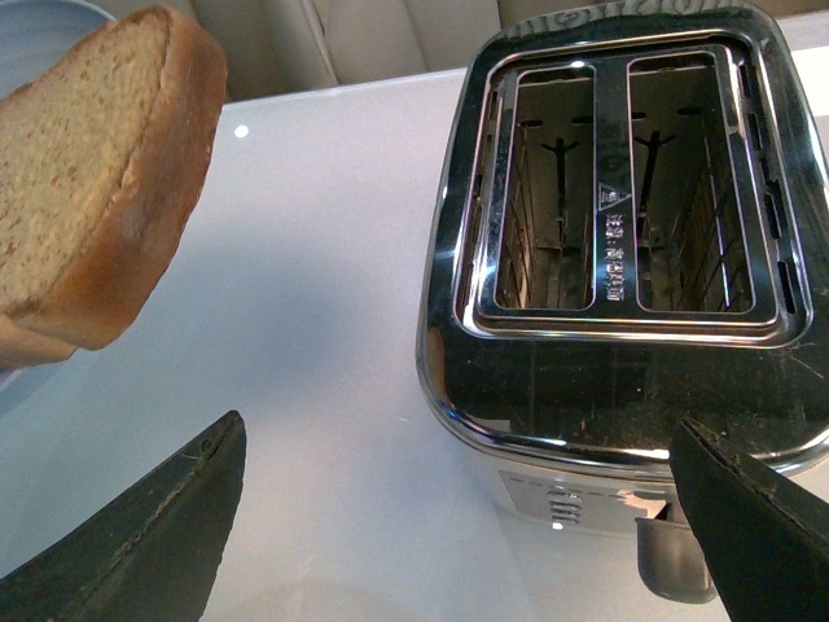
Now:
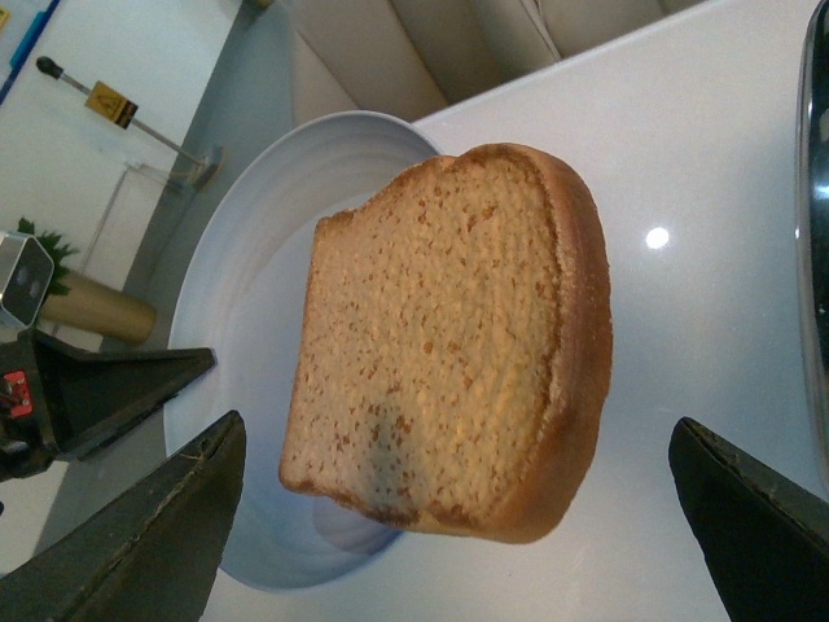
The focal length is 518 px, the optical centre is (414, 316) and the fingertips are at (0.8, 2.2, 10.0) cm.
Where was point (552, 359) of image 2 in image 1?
[132, 153]
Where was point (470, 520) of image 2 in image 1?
[34, 303]
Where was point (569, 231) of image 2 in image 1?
[179, 63]
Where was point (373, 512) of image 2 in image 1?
out of view
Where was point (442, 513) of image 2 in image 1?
[15, 309]
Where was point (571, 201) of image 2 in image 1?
[191, 46]
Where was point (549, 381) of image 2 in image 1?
[125, 170]
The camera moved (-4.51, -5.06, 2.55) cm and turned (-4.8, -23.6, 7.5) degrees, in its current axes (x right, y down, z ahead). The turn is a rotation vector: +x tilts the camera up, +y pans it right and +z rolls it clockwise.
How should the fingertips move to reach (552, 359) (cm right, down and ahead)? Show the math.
Match in image 1: (132, 153)
Lens distortion: small
Without the rotation = (132, 153) rotated by (4.8, 23.6, -7.5) degrees = (346, 149)
Shift in y = 149 − 359 = -210 px
Pixels from centre = 149 − 316 = -167 px
Depth = (focal length × move down − pixels from centre × move ahead) ÷ shift = (518 × (-5.06) − (-167) × 2.55) ÷ (-210) = (-2621.08 − (-425.85)) ÷ (-210) = -2195.23 ÷ (-210) = 10.5 cm
Right of the camera = (x − centre x) × depth ÷ focal length = (552 − 414) × 10.5 ÷ 518 = 2.8 cm
Down from the camera = (y − centre y) × depth ÷ focal length = (359 − 316) × 10.5 ÷ 518 = 0.9 cm
From the fingertips = (right, down, depth) − fingertips = (2.8, 0.9, 10.5) − (0.8, 2.2, 10.0) = (2.0, -1.3, 0.5) cm
Would the fingertips close on that exact spot? maybe
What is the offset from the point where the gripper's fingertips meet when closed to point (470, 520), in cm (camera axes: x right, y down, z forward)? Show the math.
Match in image 1: (34, 303)
Lens distortion: small
Without the rotation = (34, 303) rotated by (4.8, 23.6, -7.5) degrees = (295, 294)
Shift in y = 294 − 520 = -226 px
Pixels from centre = 294 − 316 = -22 px
Depth = (focal length × move down − pixels from centre × move ahead) ÷ shift = (518 × (-5.06) − (-22) × 2.55) ÷ (-226) = (-2621.08 − (-56.1)) ÷ (-226) = -2564.98 ÷ (-226) = 11.3 cm
Right of the camera = (x − centre x) × depth ÷ focal length = (470 − 414) × 11.3 ÷ 518 = 1.2 cm
Down from the camera = (y − centre y) × depth ÷ focal length = (520 − 316) × 11.3 ÷ 518 = 4.5 cm
From the fingertips = (right, down, depth) − fingertips = (1.2, 4.5, 11.3) − (0.8, 2.2, 10.0) = (0.4, 2.3, 1.3) cm
Would the fingertips close on that exact spot? no
